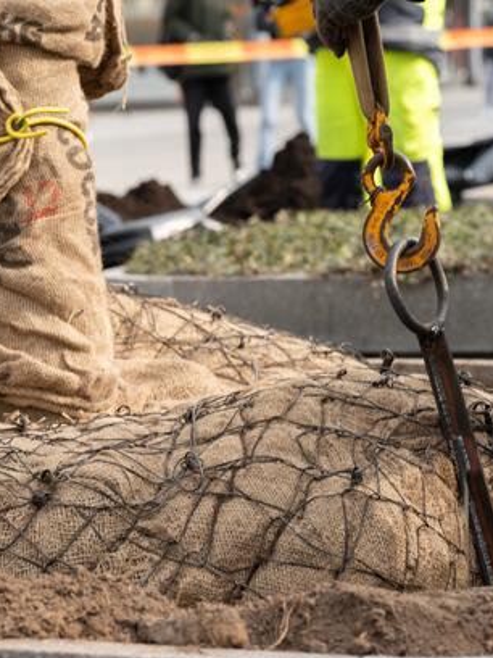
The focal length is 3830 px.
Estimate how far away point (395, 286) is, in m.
6.254
